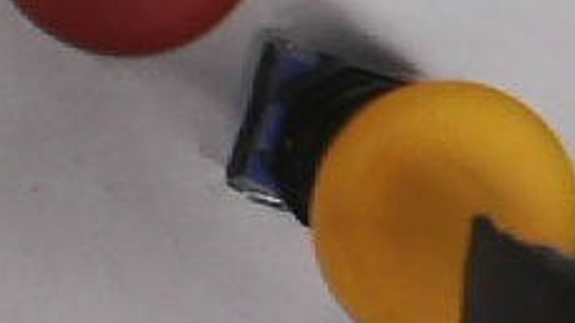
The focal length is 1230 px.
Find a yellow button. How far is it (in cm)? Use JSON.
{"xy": [440, 152], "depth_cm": 17.1}
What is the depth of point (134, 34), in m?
0.16
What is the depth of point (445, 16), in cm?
24.8
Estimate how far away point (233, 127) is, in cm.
24.4
